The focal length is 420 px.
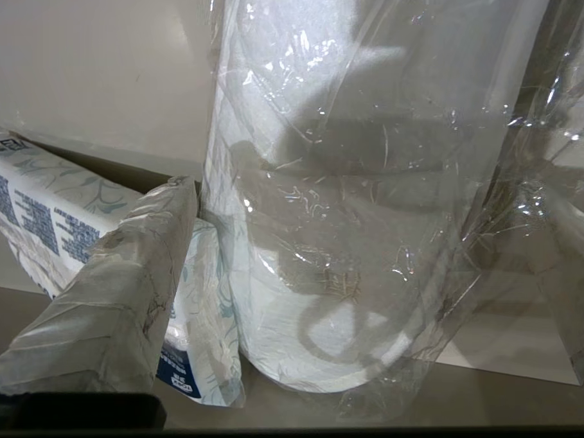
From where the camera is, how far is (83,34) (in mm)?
201

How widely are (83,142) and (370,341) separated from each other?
7.56 inches

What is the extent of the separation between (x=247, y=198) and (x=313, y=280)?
4.1 cm

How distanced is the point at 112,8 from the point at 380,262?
159 mm

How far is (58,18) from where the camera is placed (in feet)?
0.67

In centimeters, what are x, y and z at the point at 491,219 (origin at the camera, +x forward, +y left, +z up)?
(14.1, -7.1, 0.0)

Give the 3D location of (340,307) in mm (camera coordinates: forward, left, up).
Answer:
(164, -19, -35)

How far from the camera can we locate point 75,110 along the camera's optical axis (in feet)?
0.76

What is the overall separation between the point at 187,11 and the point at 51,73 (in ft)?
0.35

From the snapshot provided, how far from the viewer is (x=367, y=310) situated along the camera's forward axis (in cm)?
16.2

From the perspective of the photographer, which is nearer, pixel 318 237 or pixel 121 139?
pixel 318 237

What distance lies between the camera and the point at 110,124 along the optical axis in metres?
0.22

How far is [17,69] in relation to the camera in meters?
0.24

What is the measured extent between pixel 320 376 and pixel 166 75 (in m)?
0.15

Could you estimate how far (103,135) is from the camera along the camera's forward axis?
0.23 meters

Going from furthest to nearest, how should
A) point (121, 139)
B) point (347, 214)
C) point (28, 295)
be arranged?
point (28, 295), point (121, 139), point (347, 214)

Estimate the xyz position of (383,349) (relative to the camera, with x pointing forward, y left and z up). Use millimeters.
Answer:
(166, -38, -53)

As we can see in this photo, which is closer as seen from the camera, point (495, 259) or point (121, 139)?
point (495, 259)

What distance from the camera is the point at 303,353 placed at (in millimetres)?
176

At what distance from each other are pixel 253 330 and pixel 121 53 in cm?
14.1

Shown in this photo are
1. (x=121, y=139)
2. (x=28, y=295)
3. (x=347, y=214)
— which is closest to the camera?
(x=347, y=214)

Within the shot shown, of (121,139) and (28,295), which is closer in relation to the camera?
(121,139)

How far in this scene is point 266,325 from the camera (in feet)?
0.58
